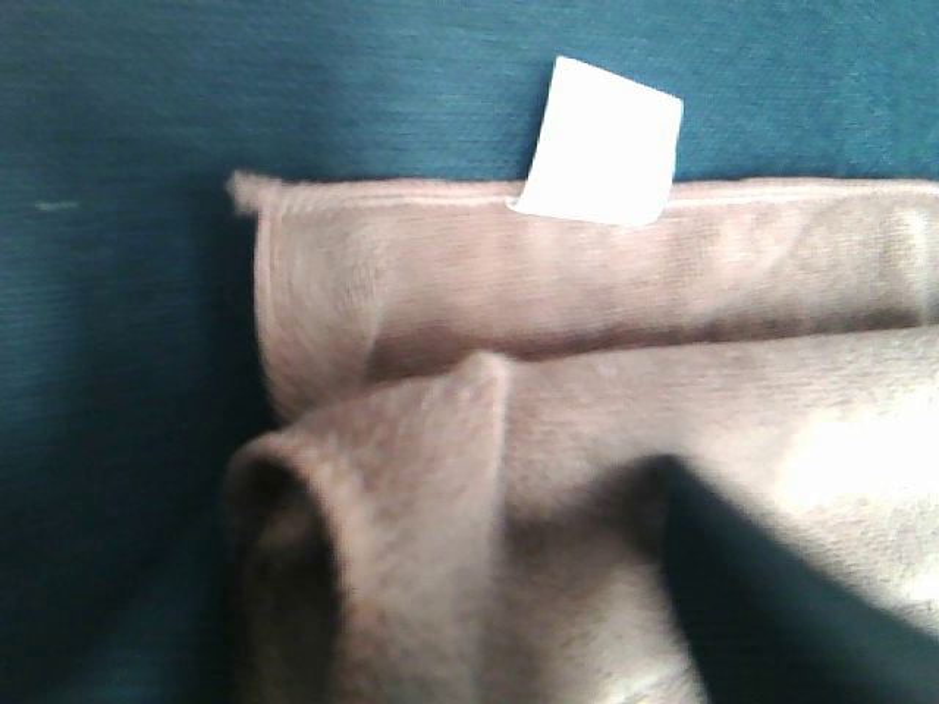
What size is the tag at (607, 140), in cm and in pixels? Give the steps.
Physical size ≈ 3.1 cm
Edges: (584, 220), (626, 80)
Apparent size = √((626 - 584)² + (220 - 80)²) = 146 px
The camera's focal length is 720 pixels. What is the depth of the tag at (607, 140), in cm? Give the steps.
Depth = focal length · physical size / apparent size = 720 · 3.1 / 146 = 15.3 cm
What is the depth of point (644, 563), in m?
0.109
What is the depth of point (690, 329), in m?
0.157
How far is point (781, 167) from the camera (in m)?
0.168
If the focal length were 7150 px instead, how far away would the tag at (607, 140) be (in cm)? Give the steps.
Depth = focal length · physical size / apparent size = 7150 · 3.1 / 146 = 151.8 cm
